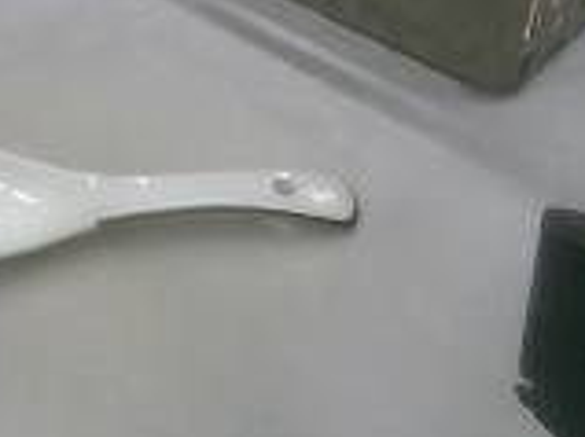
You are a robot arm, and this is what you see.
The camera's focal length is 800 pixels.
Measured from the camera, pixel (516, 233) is 22 cm away.
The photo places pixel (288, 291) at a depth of 21 cm.
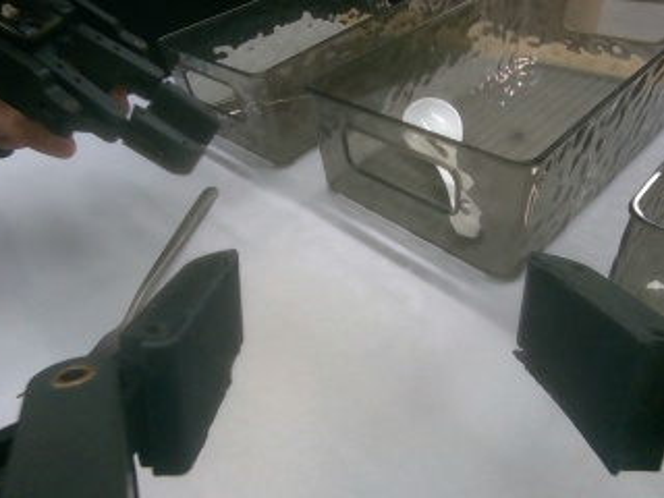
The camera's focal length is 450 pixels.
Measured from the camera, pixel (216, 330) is 8 cm away.
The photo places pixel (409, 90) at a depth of 34 cm.
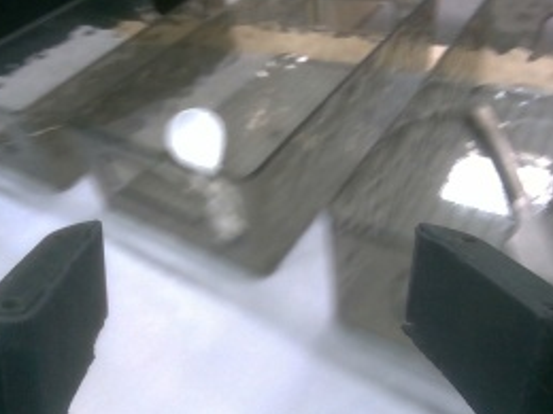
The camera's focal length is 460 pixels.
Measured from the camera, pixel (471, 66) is 36 cm away.
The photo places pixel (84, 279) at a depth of 8 cm.
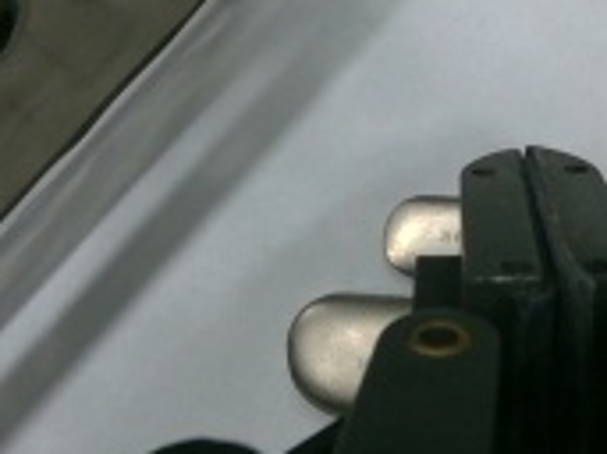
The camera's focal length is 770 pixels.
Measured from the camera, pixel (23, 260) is 13 cm away.
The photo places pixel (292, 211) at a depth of 12 cm.
